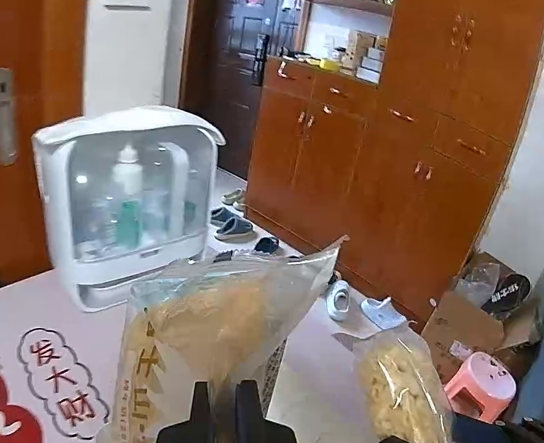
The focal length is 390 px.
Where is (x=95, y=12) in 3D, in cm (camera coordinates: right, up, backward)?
(-26.6, 35.7, -51.9)

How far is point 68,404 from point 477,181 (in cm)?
169.9

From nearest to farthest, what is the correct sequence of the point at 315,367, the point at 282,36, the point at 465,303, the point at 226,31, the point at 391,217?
the point at 315,367 → the point at 465,303 → the point at 391,217 → the point at 282,36 → the point at 226,31

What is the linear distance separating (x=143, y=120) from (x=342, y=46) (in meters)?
1.90

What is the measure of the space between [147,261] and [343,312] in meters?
1.44

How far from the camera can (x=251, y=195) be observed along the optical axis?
2483mm

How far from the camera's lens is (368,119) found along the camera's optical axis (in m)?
1.84

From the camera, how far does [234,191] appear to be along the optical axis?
292.6 centimetres

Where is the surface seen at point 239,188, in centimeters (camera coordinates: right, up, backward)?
(-24.8, 26.0, -299.0)

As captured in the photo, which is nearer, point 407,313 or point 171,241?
point 171,241

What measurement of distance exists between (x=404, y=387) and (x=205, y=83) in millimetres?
3385

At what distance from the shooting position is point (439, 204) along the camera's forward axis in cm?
169.3

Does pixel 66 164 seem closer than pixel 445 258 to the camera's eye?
Yes

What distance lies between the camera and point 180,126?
22.15 inches

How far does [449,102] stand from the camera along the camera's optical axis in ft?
5.09

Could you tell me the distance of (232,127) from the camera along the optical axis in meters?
3.15

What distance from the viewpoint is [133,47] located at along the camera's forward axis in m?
0.60

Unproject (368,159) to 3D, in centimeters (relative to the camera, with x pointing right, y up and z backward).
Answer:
(48.7, 32.2, -189.4)

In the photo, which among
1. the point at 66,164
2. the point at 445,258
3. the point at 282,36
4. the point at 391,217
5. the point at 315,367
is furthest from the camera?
the point at 282,36

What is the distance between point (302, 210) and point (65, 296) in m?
1.75

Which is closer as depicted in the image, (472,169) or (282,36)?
(472,169)

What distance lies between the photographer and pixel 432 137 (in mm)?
1647

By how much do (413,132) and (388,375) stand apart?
1701mm
